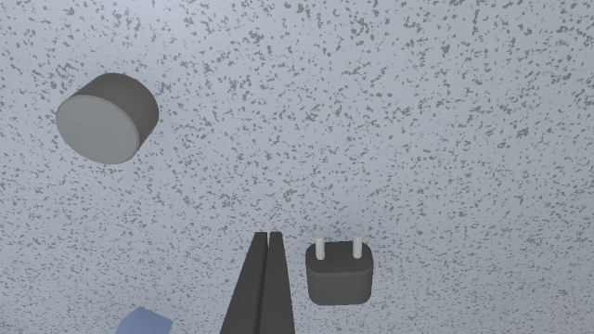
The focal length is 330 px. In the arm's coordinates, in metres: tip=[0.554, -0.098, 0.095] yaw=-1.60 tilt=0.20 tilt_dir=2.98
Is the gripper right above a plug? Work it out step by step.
Plug: pixel (339, 272)
Going straight down, the gripper lands at: (275, 177)
Offset right in the image ≈ 0.031 m
Offset up in the image ≈ -0.043 m
Image right, in the arm's axes = (cos(yaw), sin(yaw)) = (cos(-1.60), sin(-1.60)) = (-0.029, -1.000)
Image up, in the arm's axes = (-sin(yaw), cos(yaw)) = (1.000, -0.029)
Move = offset right × image right + offset up × image up = 0.031 × (-0.029, -1.000) + (-0.043) × (1.000, -0.029) = (-0.044, -0.030) m
New position = tip + move = (0.554, -0.098) + (-0.044, -0.030) = (0.510, -0.128) m
Distance to move = √((-0.044)² + (-0.030)²) = 0.053 m
Lined up (within 0.02 m)? 0.053 ≥ 0.02, so no
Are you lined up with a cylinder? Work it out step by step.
Cylinder: pixel (108, 118)
Going straight down, the gripper lands at: (275, 177)
Offset right in the image ≈ -0.054 m
Offset up in the image ≈ 0.042 m
Image right, in the arm's axes = (cos(yaw), sin(yaw)) = (cos(-1.60), sin(-1.60)) = (-0.029, -1.000)
Image up, in the arm's axes = (-sin(yaw), cos(yaw)) = (1.000, -0.029)
Move = offset right × image right + offset up × image up = -0.054 × (-0.029, -1.000) + 0.042 × (1.000, -0.029) = (0.044, 0.053) m
New position = tip + move = (0.554, -0.098) + (0.044, 0.053) = (0.598, -0.045) m
Distance to move = √(0.044² + 0.053²) = 0.069 m
Lined up (within 0.02 m)? 0.069 ≥ 0.02, so no
